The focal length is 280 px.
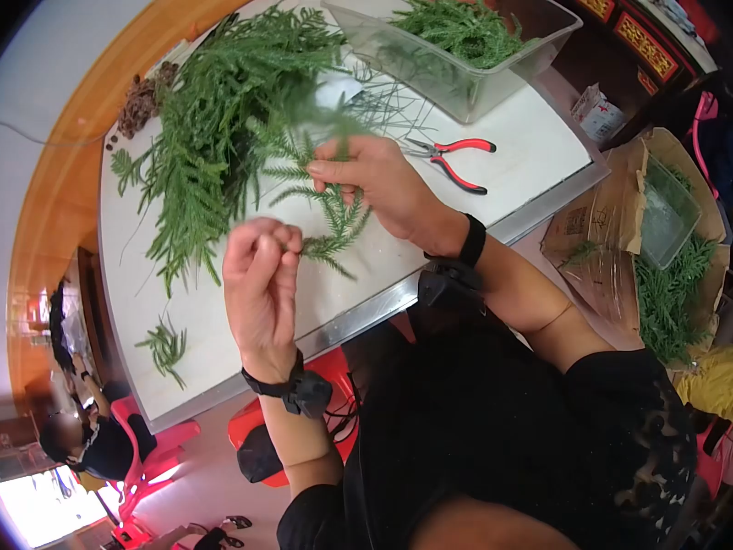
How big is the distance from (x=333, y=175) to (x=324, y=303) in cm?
19.0

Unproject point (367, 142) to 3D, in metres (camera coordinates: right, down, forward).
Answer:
(0.001, -0.115, 0.226)

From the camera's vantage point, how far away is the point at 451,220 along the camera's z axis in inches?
8.88

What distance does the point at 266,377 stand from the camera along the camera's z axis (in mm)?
240

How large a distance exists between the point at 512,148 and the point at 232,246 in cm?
37.6

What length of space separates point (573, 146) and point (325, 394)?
0.47m

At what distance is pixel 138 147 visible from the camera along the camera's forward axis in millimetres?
568

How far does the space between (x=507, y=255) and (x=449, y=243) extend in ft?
0.23

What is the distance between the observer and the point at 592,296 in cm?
70.1

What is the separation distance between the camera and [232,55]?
0.976 ft

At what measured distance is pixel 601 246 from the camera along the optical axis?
0.63 meters

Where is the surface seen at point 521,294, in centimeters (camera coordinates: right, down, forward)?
(16.2, 2.0, 26.2)

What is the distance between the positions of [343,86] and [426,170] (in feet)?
0.63

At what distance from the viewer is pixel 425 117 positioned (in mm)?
365

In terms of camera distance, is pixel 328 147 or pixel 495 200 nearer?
pixel 328 147

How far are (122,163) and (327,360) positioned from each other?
976 millimetres

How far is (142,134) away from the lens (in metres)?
0.55

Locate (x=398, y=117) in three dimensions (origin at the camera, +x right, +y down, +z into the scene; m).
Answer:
(0.048, -0.235, 0.371)

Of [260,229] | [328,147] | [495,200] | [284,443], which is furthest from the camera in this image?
[495,200]

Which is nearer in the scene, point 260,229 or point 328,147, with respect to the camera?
point 260,229

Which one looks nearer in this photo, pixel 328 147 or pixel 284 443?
pixel 328 147

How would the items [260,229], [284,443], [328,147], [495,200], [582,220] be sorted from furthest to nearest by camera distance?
1. [582,220]
2. [495,200]
3. [284,443]
4. [328,147]
5. [260,229]

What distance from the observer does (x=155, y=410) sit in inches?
16.28
